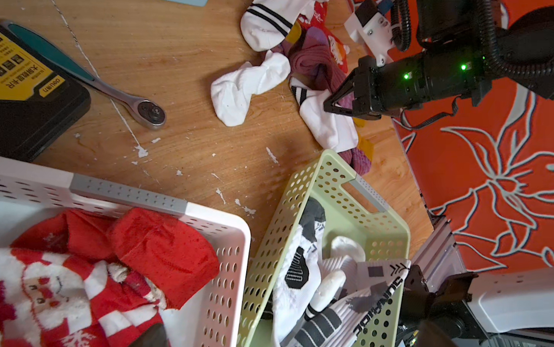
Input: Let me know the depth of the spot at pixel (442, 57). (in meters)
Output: around 0.277 m
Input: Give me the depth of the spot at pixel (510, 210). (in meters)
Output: around 0.558 m
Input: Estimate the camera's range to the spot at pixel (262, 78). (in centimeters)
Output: around 38.1 cm
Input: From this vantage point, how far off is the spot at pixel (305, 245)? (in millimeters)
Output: around 326 mm
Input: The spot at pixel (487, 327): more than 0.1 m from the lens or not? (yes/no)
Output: yes
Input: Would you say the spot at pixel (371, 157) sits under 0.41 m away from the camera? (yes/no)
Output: no
